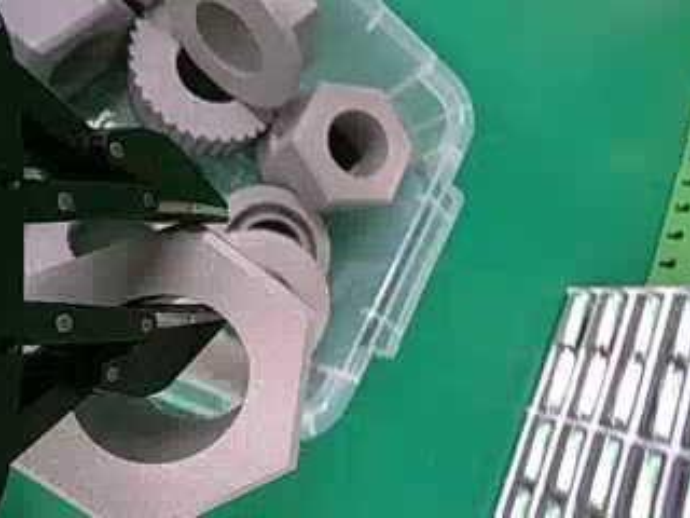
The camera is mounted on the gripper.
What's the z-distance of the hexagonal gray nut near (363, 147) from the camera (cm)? 38.6 centimetres
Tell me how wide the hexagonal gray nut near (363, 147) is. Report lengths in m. 0.099 metres
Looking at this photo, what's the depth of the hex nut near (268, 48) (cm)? 28.9 centimetres
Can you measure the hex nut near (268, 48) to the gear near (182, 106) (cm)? 8.3 centimetres
